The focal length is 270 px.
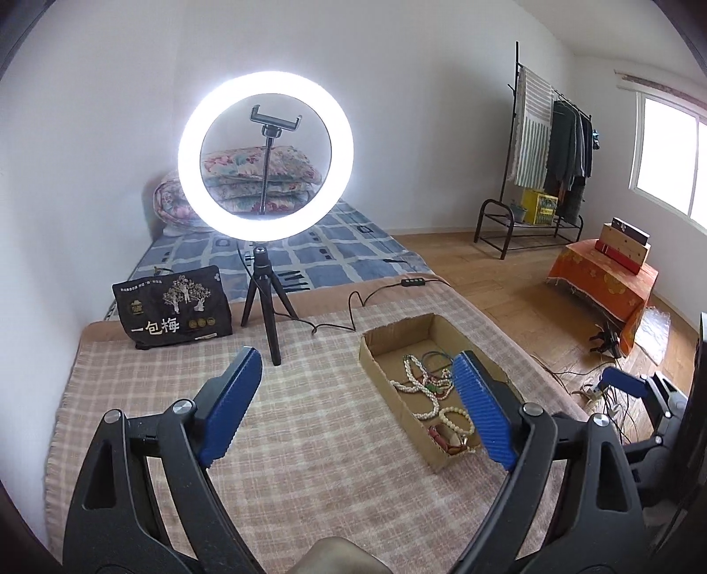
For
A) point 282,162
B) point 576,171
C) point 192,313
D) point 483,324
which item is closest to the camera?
point 192,313

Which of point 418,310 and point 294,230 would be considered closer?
point 294,230

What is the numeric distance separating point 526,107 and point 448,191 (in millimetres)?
961

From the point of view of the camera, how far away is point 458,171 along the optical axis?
192.3cm

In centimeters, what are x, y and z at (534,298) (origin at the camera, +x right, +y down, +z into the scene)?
(104.7, 11.5, 133.1)

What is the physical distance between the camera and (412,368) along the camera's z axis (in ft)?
1.50

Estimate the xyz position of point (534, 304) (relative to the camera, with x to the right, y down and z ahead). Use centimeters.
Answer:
(100.3, 14.5, 127.7)

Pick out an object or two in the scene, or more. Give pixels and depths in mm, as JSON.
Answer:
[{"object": "checked blanket", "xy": [287, 464], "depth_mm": 292}]

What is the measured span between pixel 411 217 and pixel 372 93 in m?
0.95

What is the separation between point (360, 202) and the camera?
1786mm

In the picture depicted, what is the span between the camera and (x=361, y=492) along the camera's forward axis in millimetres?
266

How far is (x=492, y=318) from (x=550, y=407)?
2.810ft

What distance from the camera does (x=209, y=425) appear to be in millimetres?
66

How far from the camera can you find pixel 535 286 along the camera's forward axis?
4.766ft

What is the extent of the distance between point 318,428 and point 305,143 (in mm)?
1524

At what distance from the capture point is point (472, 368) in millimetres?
96

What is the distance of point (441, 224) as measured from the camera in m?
2.12

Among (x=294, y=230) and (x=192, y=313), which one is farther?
(x=192, y=313)
